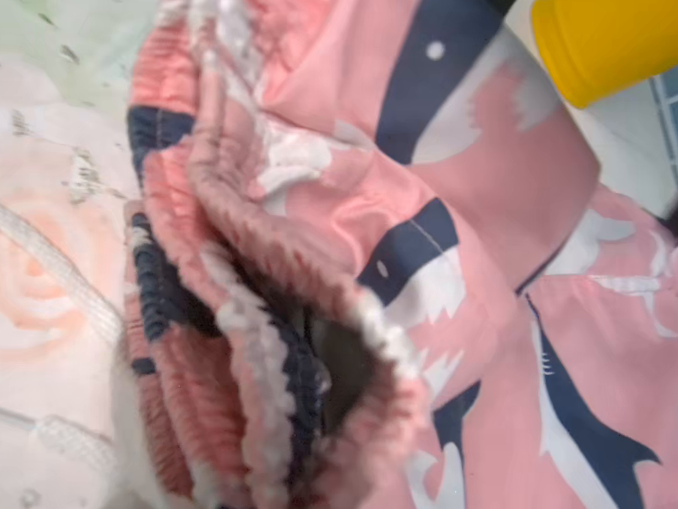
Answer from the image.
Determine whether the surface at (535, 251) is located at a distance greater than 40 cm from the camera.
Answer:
No.
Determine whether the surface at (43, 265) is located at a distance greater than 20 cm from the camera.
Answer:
No.
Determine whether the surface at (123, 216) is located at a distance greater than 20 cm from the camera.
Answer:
No.
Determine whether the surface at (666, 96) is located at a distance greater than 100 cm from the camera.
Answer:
No.
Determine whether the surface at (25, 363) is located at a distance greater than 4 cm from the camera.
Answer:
Yes.
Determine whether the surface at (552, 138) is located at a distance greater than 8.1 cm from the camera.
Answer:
Yes.
